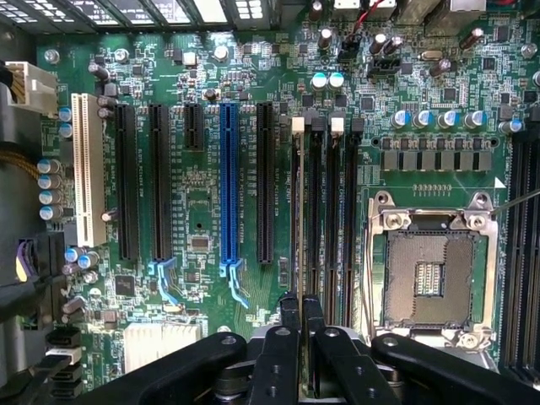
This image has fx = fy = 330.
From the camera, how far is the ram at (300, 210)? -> 7.5 inches
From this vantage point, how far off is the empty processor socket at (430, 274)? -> 7.6 inches
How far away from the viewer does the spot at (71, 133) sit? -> 7.4 inches
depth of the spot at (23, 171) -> 7.5 inches
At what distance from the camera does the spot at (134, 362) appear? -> 7.8 inches
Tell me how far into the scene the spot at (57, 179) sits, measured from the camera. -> 7.7 inches
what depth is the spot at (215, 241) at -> 7.8 inches
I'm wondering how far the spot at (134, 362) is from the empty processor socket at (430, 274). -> 7.2 inches
